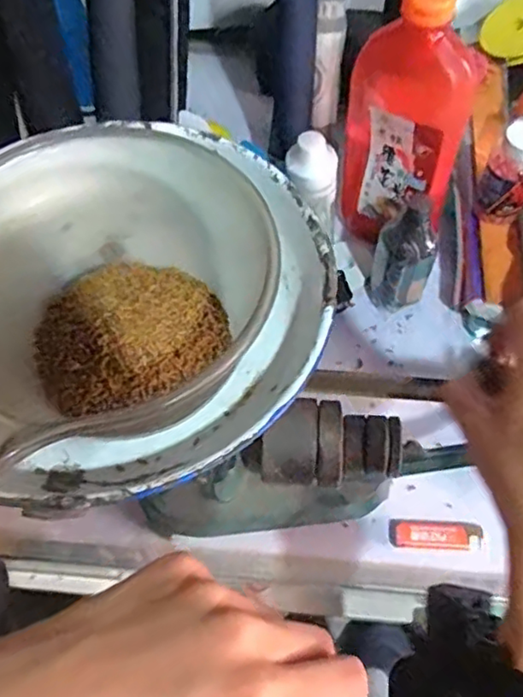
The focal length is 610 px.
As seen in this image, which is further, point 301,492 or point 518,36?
point 518,36

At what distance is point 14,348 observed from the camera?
1.185 ft

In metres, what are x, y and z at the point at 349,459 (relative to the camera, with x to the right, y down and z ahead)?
(0.066, 0.084, 0.448)

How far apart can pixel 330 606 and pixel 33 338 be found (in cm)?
63.3

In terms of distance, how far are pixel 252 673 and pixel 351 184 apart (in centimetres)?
54.8

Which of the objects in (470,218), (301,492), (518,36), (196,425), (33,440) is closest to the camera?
(33,440)

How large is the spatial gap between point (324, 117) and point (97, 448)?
509 millimetres

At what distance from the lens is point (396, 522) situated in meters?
0.528

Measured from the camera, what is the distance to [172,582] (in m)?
0.230

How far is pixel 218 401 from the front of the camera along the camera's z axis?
35.0cm

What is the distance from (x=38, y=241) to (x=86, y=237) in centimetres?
3.1

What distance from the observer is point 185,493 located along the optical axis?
0.499 meters

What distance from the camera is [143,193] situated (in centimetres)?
43.9

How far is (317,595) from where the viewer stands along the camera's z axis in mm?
819

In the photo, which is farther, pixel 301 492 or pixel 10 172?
pixel 301 492

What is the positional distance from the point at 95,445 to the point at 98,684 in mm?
157

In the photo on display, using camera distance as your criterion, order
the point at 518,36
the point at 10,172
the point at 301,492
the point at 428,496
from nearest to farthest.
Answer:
the point at 10,172 → the point at 301,492 → the point at 428,496 → the point at 518,36

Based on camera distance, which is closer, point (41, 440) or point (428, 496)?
point (41, 440)

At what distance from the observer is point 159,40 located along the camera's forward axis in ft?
1.914

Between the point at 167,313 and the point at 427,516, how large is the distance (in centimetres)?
32.8

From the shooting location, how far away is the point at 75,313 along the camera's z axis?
1.161ft

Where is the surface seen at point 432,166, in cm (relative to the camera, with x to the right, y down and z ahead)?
(16.0, -16.9, 56.8)

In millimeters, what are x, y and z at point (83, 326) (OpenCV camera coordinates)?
(-98, -11, 346)
